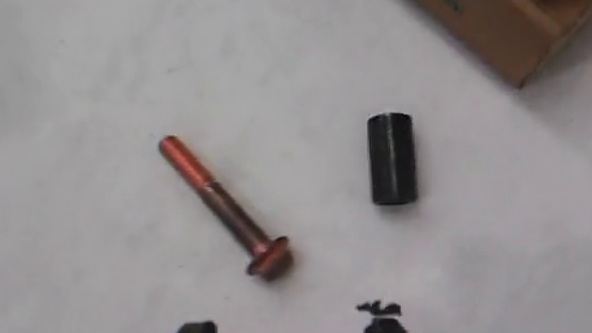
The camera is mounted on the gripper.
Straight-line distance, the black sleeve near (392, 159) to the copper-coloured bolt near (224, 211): 6.6 cm.
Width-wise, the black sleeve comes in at 1.7 cm.
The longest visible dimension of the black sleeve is 3.5 cm.
